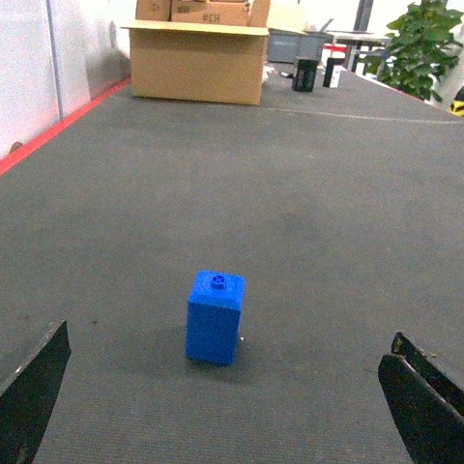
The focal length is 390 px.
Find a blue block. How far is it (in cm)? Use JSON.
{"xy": [216, 297], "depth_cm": 32.8}
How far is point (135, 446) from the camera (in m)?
0.288
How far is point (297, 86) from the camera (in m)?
1.708
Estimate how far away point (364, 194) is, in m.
0.729
